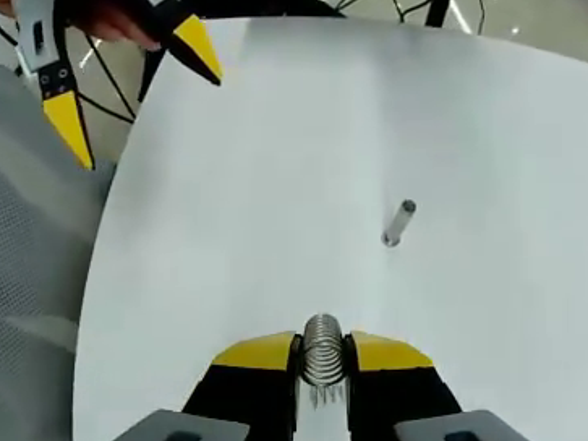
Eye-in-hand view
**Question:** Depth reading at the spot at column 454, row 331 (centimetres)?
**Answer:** About 24.5 centimeters from the camera.

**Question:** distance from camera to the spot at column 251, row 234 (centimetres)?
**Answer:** Depth: 28.6 centimeters.

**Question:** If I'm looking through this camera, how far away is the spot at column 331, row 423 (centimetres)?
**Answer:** That's 21.8 centimeters.

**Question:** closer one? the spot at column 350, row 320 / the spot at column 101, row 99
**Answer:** The nearer one is the spot at column 350, row 320.

